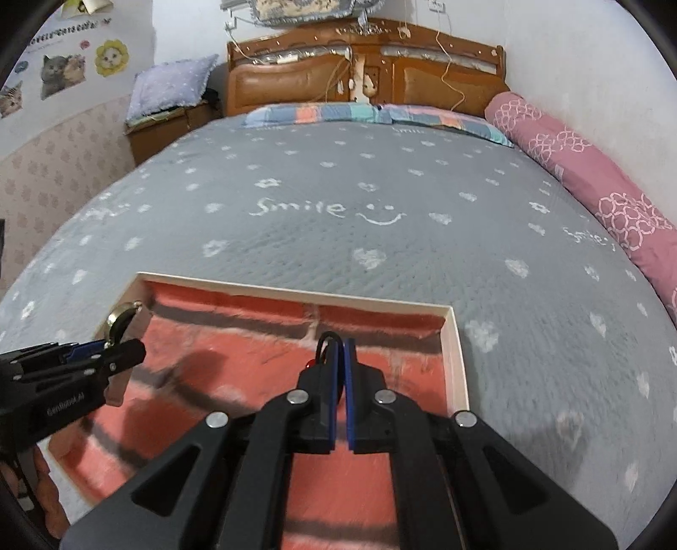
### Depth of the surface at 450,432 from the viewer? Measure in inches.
2.6 in

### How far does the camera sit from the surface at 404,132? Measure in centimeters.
86.7 cm

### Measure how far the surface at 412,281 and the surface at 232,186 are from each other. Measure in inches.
16.1 in

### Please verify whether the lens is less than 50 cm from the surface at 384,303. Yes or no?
yes

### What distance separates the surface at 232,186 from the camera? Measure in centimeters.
48.1 cm

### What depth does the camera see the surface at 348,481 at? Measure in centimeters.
13.4 cm

